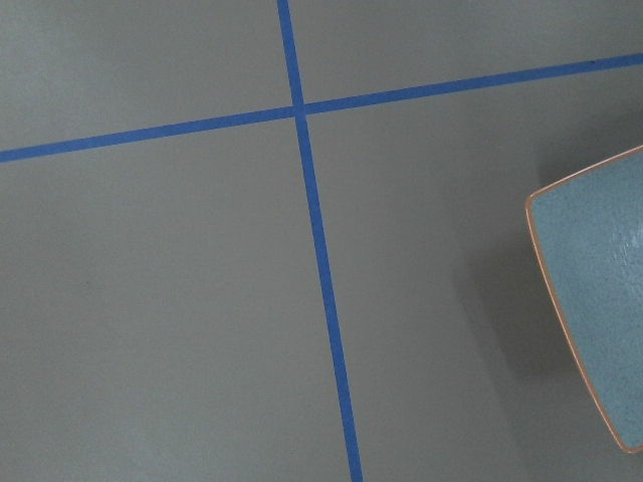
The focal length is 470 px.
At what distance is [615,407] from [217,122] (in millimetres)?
397

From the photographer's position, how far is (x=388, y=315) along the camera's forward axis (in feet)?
1.353

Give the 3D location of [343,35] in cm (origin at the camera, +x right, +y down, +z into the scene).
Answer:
(2.0, -18.8, 42.2)

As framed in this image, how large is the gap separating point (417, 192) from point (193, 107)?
0.705 ft

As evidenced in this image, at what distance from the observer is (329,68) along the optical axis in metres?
0.421

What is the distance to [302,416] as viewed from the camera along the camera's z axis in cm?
40.9

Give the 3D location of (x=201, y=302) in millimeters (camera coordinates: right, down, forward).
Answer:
(-106, 53, 413)

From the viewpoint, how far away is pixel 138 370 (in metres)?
0.410

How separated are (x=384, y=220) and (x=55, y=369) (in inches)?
12.55

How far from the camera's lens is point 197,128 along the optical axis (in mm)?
419

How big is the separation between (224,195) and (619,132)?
360 millimetres

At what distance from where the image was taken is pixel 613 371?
1.159 ft

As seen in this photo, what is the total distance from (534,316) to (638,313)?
78 millimetres

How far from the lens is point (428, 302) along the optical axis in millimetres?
412

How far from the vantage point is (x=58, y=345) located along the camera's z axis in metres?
0.411

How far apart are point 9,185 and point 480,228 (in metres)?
0.423

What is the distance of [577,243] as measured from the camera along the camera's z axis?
0.356 m

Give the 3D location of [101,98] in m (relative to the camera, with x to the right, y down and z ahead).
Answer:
(-0.198, -0.130, 0.419)
